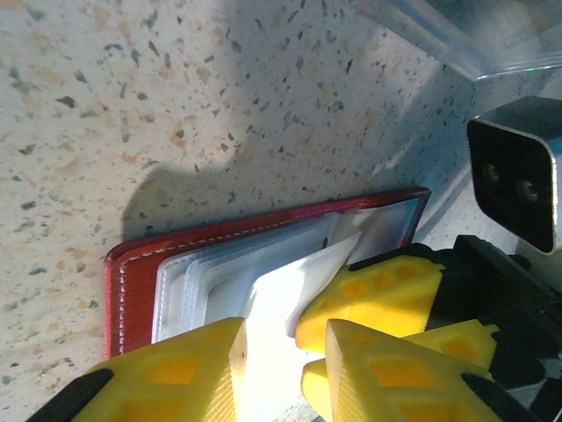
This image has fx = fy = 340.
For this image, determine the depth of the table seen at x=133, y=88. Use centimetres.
6.7

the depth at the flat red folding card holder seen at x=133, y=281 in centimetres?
8.1

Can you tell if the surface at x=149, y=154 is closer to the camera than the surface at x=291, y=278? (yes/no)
Yes

